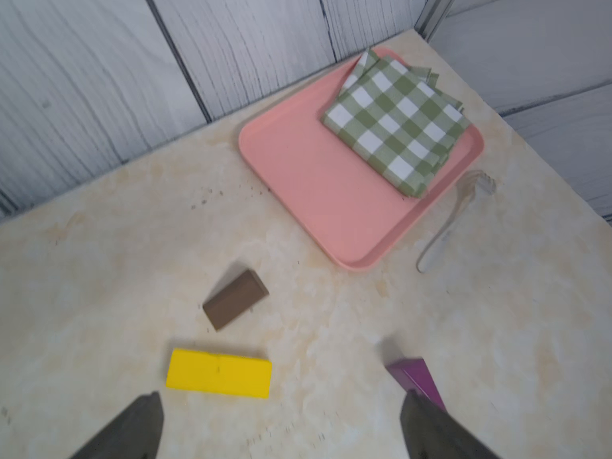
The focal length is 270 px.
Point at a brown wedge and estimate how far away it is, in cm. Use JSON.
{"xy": [234, 298], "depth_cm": 25.6}
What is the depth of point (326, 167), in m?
0.33
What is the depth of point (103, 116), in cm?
27.2
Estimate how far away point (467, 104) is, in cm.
42.0
